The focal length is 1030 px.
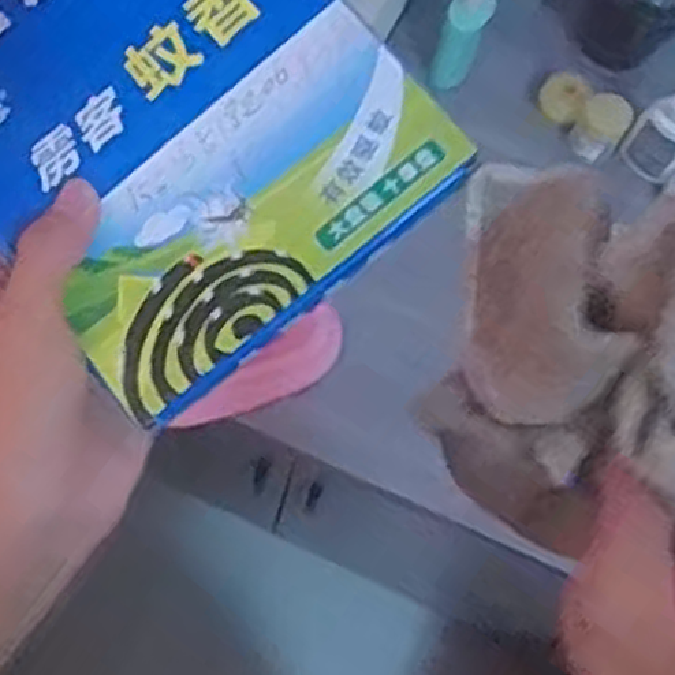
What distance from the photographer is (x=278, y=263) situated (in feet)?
1.071

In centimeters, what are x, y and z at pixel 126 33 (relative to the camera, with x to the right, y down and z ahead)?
(-7.3, -10.5, 34.5)

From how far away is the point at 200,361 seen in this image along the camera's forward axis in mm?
326

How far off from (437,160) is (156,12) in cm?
11.2

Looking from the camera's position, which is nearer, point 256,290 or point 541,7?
point 256,290

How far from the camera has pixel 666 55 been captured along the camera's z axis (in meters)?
1.020

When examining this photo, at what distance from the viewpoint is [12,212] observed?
0.344m

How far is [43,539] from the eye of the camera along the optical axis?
1.091 ft

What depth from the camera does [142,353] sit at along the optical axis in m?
0.330

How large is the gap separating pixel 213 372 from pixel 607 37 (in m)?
0.767

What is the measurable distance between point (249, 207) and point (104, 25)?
0.281 ft

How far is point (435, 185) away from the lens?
1.064 ft

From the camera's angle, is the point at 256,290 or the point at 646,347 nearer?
the point at 646,347

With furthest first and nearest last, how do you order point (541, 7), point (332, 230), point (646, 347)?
point (541, 7) → point (332, 230) → point (646, 347)

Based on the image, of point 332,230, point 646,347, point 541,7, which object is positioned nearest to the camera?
point 646,347

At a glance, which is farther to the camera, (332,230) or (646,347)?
(332,230)

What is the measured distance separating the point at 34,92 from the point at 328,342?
507 millimetres

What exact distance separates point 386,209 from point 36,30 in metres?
0.142

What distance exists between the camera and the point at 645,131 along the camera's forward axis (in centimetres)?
94.0

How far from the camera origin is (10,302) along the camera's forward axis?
323 millimetres

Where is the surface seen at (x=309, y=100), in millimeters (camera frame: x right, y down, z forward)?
(-9, -78, 335)

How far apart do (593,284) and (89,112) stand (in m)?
0.178

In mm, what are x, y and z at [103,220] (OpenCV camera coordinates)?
(-79, -39, 340)
